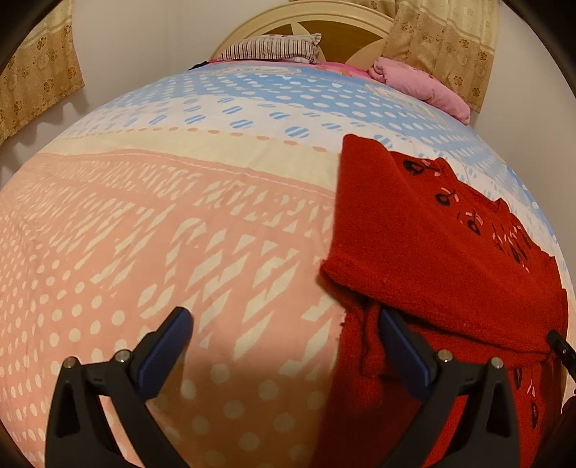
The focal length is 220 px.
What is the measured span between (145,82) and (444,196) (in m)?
2.134

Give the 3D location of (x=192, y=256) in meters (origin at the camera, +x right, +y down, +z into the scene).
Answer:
(-0.056, 0.006, 0.130)

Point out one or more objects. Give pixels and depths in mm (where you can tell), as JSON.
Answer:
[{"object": "bed sheet", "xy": [162, 234], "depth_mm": 140}, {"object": "sweater", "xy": [442, 244], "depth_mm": 114}, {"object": "striped pillow", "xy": [274, 49]}, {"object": "headboard", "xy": [324, 21]}]

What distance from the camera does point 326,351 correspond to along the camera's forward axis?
100 mm

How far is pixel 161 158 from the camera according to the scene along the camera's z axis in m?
0.198

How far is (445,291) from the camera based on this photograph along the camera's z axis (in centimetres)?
9.6

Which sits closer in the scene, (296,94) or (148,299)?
(148,299)

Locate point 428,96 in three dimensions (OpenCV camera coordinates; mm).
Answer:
(722, -737, 714)

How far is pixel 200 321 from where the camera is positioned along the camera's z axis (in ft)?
0.344

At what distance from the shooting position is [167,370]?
7.3 cm

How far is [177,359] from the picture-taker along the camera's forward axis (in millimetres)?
83

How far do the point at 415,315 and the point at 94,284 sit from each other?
0.666 ft

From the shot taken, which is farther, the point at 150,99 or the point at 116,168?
the point at 150,99

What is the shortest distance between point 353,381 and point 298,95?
1.599 feet

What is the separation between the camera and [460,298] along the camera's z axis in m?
0.094

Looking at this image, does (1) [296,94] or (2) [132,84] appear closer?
(1) [296,94]

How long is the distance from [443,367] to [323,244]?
0.105 metres

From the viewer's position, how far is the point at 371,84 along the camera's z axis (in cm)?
68.0
